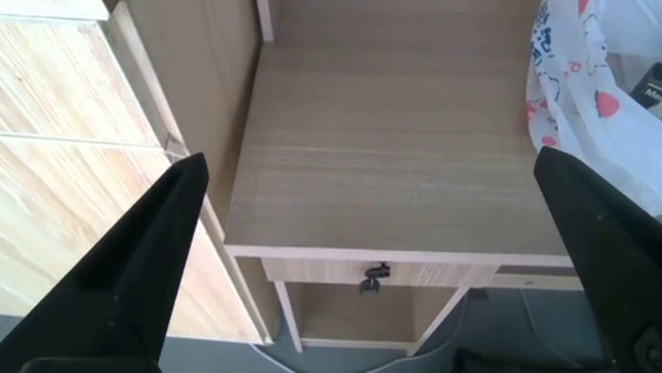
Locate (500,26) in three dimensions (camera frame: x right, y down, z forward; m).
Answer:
(0.255, -0.241, 0.644)

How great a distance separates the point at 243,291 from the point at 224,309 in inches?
4.10

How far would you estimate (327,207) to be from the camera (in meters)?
0.463

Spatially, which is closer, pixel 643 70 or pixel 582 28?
pixel 582 28

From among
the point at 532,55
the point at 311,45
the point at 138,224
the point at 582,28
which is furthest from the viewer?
the point at 311,45

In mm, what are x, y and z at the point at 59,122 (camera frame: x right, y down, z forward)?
(-224, -53, 350)

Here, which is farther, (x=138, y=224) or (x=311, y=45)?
(x=311, y=45)

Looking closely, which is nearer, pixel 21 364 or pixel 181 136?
pixel 21 364

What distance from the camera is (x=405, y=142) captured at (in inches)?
20.31

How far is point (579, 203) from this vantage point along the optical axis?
0.349 ft

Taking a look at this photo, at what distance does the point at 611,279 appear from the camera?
0.096 m

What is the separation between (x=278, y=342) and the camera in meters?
1.050

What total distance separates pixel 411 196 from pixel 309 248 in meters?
0.129

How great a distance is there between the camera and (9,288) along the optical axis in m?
0.803

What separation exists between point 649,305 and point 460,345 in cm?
105.9

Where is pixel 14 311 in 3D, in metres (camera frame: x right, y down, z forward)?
(-0.748, 0.296, 1.004)

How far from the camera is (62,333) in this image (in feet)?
0.239

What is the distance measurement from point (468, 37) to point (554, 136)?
8.95 inches

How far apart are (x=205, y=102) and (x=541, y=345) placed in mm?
1011

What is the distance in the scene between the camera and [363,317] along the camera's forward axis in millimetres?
977

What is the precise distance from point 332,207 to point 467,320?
76.9 cm

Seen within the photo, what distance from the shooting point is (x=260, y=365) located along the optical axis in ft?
3.358

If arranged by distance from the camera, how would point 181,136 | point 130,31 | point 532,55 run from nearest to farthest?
point 130,31, point 181,136, point 532,55
